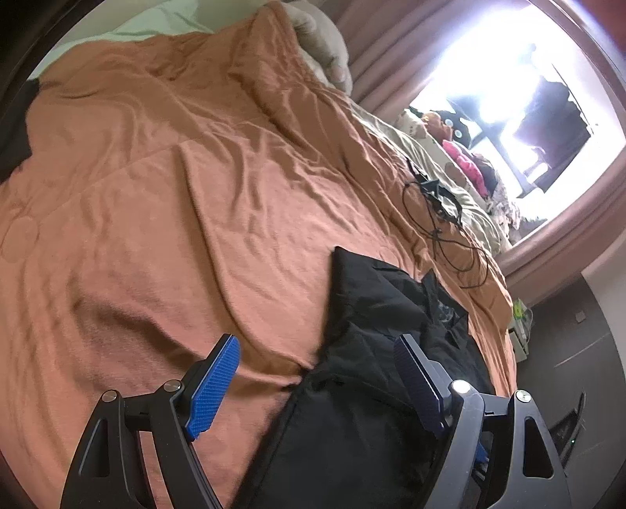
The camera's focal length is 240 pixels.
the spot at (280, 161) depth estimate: 37.4 cm
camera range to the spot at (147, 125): 23.4 cm
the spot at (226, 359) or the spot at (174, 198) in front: The spot at (226, 359)
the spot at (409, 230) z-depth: 49.6 cm
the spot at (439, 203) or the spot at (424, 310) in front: The spot at (424, 310)
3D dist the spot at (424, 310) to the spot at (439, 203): 34.0 cm
